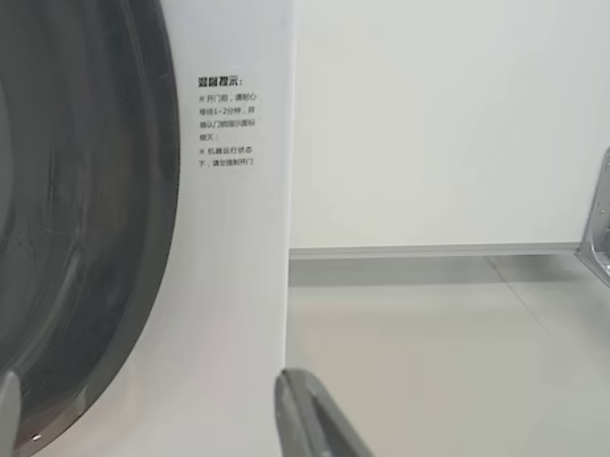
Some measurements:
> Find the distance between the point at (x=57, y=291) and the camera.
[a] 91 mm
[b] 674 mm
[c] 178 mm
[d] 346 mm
[d] 346 mm
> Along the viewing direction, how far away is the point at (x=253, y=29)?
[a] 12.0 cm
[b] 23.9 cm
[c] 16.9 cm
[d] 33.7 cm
[d] 33.7 cm
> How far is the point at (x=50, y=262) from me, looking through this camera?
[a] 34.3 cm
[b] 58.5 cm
[a] 34.3 cm
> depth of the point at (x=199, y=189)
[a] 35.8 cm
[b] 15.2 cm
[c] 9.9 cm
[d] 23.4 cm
[a] 35.8 cm
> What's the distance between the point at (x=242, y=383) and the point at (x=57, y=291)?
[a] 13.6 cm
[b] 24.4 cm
[a] 13.6 cm
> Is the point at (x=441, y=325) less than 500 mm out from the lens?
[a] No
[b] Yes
[a] No
